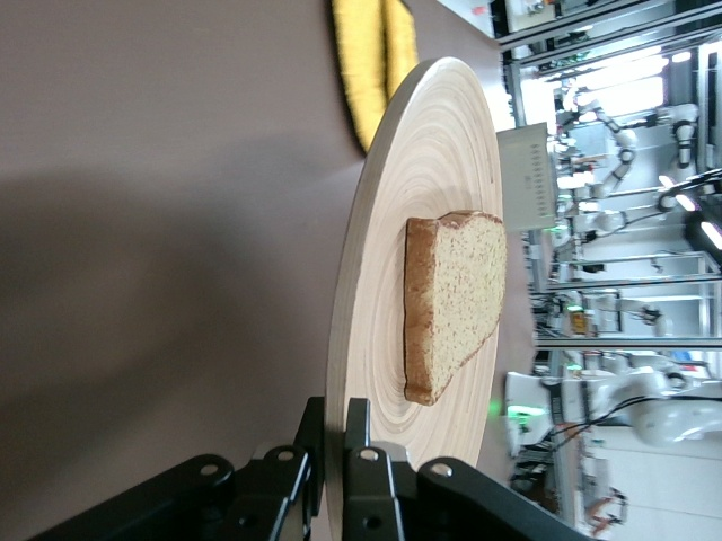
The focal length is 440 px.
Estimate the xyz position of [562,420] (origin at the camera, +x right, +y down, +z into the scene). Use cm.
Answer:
(51.7, 38.1, 113.7)

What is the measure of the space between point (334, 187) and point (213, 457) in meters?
0.385

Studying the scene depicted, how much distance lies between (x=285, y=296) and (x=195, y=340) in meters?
0.104

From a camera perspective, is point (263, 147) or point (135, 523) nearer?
point (135, 523)

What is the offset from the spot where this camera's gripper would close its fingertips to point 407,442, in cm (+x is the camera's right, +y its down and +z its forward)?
(3.7, 4.2, 10.9)

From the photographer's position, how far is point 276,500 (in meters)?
0.091

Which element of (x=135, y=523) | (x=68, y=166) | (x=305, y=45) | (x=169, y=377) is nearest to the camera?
(x=135, y=523)

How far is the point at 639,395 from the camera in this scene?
104.0 centimetres

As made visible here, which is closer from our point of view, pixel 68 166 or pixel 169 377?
pixel 68 166

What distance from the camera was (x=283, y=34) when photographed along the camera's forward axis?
1.341ft

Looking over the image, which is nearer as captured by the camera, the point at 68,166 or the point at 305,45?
the point at 68,166

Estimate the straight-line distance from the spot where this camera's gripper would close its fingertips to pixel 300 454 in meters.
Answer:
0.048

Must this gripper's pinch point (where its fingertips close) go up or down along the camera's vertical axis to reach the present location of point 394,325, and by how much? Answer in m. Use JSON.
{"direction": "up", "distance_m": 0.034}

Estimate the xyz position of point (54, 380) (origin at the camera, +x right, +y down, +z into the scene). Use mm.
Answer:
(-155, 52, 216)

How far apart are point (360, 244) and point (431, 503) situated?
7.6cm

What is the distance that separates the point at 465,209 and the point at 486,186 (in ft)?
0.120

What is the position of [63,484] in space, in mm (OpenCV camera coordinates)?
(-150, 104, 216)

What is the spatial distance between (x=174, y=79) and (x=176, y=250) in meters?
0.117

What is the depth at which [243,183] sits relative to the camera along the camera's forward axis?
34.7cm

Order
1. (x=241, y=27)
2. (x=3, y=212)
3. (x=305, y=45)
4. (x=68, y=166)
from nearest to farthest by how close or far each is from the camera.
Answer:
(x=3, y=212)
(x=68, y=166)
(x=241, y=27)
(x=305, y=45)

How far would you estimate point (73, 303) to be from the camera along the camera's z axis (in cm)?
22.7

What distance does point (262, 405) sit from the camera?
1.136ft

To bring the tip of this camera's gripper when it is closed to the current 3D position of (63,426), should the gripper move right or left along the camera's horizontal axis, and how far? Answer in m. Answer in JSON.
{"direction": "left", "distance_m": 0.141}

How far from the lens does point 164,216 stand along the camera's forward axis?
0.280 meters

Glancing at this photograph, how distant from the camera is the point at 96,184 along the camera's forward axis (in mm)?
242

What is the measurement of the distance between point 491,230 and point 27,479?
31.0 cm

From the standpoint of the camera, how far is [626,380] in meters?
1.075
